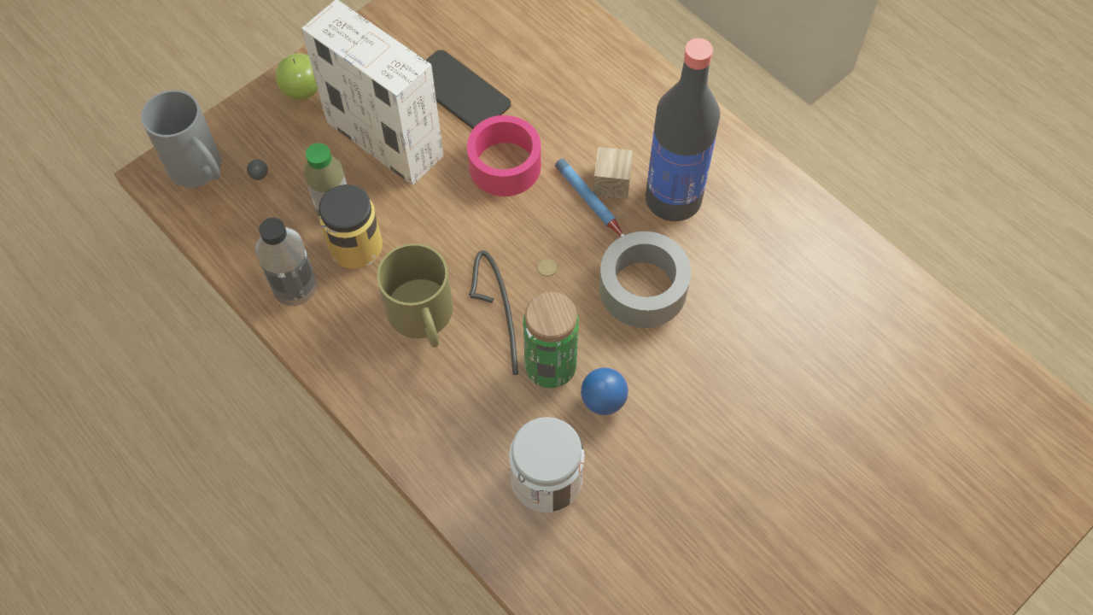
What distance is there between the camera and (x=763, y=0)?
8.340ft

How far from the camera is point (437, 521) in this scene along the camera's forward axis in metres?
1.384

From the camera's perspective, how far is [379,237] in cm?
152.4

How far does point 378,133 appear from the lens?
5.076ft

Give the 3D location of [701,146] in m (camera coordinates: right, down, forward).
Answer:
(0.185, -0.192, 1.427)

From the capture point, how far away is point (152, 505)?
2232mm

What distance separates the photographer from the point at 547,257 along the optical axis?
5.073ft

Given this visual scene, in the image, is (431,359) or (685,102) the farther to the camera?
(431,359)

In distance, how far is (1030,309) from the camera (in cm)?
241.8

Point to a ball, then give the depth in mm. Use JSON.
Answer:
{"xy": [257, 169], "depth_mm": 1580}

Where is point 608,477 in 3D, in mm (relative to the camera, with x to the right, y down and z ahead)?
(73, 200, 1409)

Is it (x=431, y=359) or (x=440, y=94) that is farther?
(x=440, y=94)

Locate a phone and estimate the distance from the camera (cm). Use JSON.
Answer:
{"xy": [464, 90], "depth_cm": 166.0}

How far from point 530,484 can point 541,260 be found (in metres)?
0.340

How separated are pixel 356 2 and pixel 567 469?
5.892 ft

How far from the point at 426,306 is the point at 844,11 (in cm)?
135.7

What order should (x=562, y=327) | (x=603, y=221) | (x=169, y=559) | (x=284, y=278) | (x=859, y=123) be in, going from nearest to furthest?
1. (x=562, y=327)
2. (x=284, y=278)
3. (x=603, y=221)
4. (x=169, y=559)
5. (x=859, y=123)

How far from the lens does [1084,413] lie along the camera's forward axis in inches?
56.88

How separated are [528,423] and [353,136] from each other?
0.518 m
